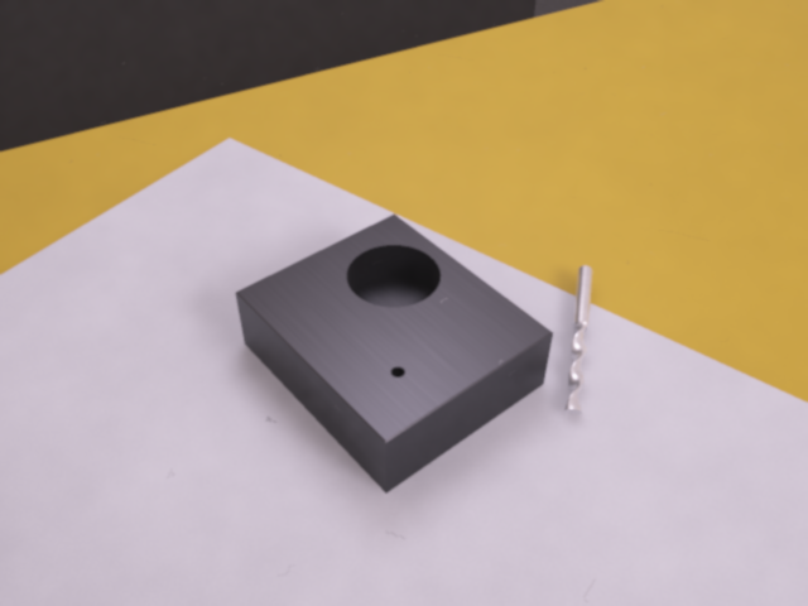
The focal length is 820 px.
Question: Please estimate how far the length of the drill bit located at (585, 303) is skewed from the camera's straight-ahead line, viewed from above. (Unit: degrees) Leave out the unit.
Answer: 12

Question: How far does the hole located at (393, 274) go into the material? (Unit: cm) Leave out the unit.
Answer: 1.5

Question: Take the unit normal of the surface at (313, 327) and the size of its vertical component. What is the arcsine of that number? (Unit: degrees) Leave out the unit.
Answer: 90

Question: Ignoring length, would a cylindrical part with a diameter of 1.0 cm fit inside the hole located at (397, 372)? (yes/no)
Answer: No

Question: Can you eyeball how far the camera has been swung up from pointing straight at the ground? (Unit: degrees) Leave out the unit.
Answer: 47

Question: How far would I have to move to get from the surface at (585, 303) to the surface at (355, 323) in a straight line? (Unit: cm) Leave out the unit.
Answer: 9.0

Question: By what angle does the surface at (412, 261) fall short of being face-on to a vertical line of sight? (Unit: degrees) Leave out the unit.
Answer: 90

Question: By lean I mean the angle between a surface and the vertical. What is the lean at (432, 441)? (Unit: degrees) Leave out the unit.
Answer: 0

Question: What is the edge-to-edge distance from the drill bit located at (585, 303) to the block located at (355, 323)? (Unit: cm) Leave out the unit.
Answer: 0.8

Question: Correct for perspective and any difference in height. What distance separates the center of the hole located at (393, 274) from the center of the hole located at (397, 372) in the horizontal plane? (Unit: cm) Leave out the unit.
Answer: 4.5

